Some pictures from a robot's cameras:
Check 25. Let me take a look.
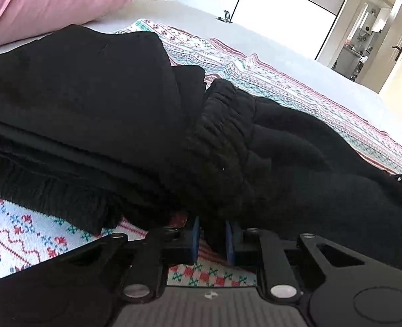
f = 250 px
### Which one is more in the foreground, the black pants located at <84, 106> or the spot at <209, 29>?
The black pants located at <84, 106>

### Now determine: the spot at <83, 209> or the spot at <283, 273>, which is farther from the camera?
The spot at <83, 209>

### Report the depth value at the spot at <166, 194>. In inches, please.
6.9 inches

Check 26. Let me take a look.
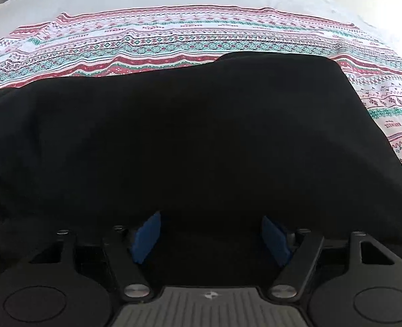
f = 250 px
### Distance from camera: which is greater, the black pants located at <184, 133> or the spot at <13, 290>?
The black pants located at <184, 133>

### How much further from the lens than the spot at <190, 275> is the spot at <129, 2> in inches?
16.7 inches

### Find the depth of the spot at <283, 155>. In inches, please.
6.6 inches

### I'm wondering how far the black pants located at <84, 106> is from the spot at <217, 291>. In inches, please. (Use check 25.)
8.4 inches

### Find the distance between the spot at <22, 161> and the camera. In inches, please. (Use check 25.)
6.1 inches

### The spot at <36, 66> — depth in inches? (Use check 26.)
12.2 inches

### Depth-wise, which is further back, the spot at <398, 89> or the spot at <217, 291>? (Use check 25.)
The spot at <398, 89>

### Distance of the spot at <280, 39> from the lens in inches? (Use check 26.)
16.0 inches

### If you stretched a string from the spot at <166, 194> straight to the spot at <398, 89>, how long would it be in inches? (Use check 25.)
94.3 inches

